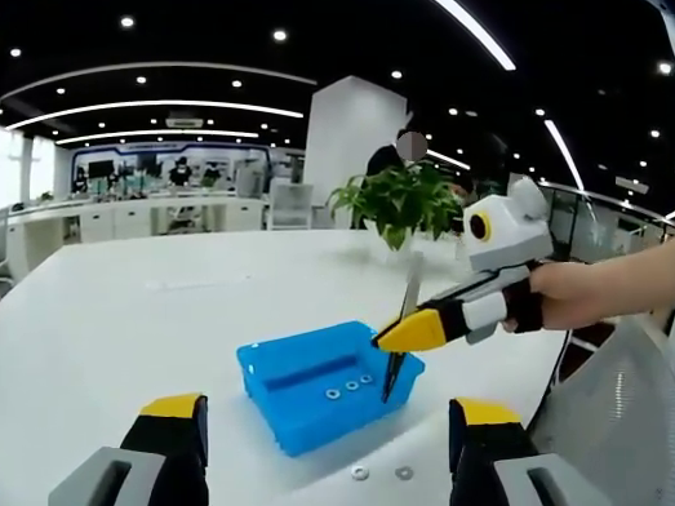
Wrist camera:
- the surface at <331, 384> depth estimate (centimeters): 29.3
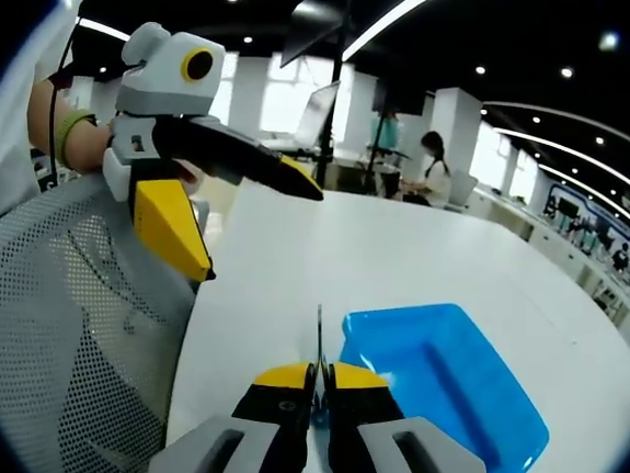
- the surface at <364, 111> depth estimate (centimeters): 375.1
